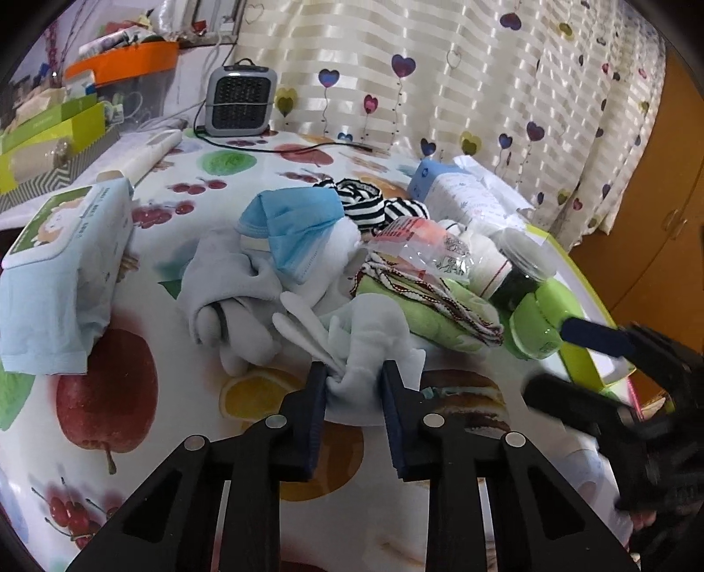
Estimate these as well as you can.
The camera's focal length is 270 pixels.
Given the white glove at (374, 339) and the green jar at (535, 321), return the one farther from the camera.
the green jar
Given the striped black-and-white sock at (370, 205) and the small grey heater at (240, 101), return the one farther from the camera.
the small grey heater
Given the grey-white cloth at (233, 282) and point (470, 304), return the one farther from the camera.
point (470, 304)
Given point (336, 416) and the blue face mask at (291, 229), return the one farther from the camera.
the blue face mask at (291, 229)
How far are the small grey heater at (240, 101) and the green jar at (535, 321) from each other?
approximately 50.4 centimeters
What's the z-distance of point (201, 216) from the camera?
approximately 21.6 centimeters
